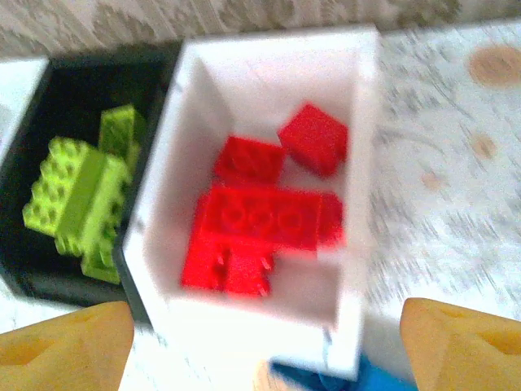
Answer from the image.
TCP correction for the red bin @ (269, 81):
right by 0.4 centimeters, up by 5.0 centimeters
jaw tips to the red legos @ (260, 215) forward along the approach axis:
8.3 centimeters
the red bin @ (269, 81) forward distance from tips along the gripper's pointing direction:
15.7 centimeters
